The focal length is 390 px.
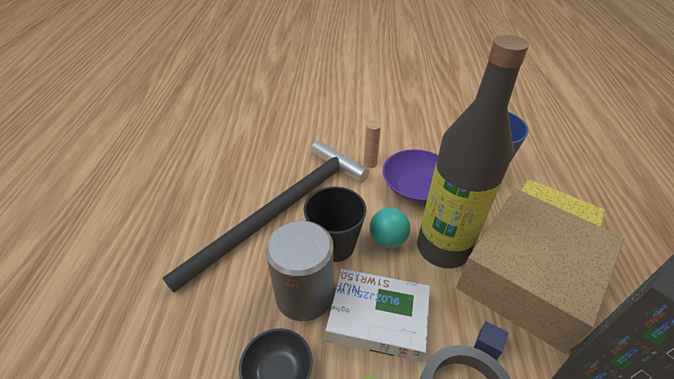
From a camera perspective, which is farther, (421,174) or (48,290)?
(421,174)

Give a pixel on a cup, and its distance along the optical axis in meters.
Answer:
(338,217), 0.563 meters

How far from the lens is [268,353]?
17.68 inches

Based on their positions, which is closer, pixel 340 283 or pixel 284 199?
pixel 340 283

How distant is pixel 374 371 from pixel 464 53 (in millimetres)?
815

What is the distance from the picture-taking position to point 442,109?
0.805 meters

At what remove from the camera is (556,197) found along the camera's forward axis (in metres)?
0.581

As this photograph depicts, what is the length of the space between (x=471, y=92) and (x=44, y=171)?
82.8cm

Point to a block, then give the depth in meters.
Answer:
(491, 340), 0.439 meters

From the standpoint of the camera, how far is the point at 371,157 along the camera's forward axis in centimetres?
66.1

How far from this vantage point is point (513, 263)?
459 millimetres

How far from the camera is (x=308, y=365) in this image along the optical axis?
0.425 m

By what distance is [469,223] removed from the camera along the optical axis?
0.468 metres

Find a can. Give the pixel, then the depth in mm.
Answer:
(301, 269), 405 mm

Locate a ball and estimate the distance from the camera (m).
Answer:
[390, 228], 0.521 m

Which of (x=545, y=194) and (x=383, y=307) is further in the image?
(x=545, y=194)

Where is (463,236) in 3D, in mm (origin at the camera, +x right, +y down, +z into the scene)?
(157, 58, 486)

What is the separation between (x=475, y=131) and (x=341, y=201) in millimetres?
214

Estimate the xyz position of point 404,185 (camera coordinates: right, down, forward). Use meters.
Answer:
(0.110, -0.007, 0.643)

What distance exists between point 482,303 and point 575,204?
0.217 meters

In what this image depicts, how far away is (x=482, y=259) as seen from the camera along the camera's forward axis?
46.3 centimetres
